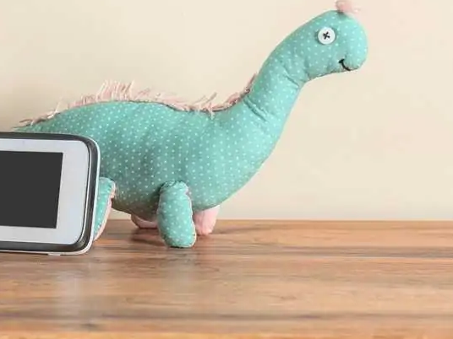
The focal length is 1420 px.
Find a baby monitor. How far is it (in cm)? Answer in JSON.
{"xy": [2, 191], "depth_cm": 111.3}
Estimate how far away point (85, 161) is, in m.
1.105
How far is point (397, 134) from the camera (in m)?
1.306
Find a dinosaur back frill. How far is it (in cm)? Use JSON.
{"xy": [144, 97], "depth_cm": 117.8}
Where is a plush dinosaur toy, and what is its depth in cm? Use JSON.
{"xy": [200, 135], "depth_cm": 113.0}
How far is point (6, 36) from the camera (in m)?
1.299
